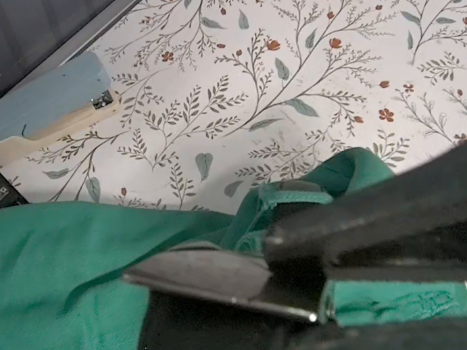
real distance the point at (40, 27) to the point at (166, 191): 0.245 meters.
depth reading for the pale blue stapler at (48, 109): 0.441 meters.
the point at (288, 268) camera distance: 0.100 meters.
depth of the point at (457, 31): 0.592 meters.
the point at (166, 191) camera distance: 0.466 meters.
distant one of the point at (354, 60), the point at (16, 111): The point at (354, 60).
